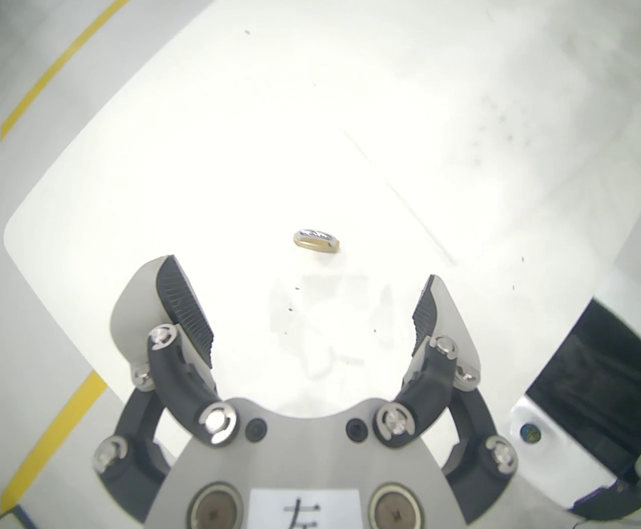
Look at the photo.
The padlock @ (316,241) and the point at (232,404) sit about 17 cm from each other.
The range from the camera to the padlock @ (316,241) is 22 cm.
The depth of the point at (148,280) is 9 cm.
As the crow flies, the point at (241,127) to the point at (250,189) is 8 cm.
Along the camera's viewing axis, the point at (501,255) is 25 cm out.
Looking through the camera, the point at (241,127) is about 27 cm away.
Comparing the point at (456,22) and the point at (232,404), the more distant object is the point at (456,22).
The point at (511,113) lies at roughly 26 cm from the camera.
